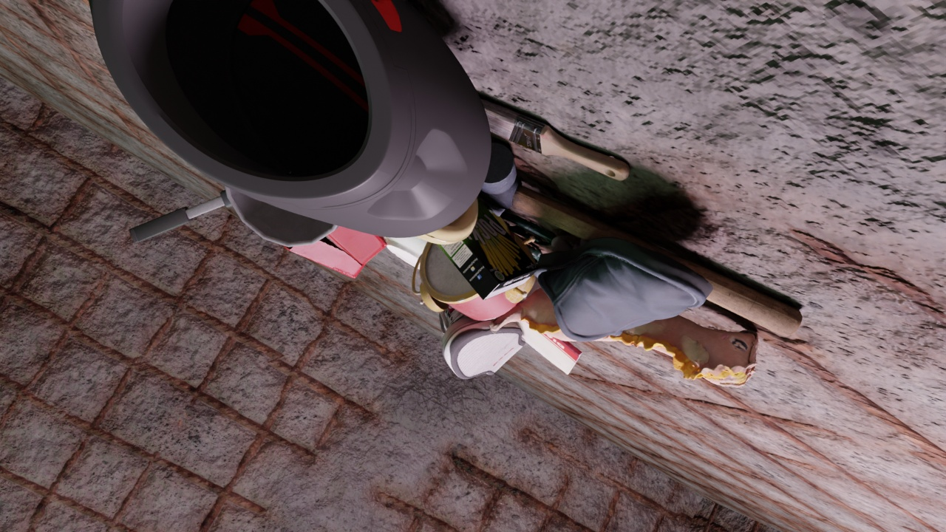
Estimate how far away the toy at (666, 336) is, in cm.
74.5
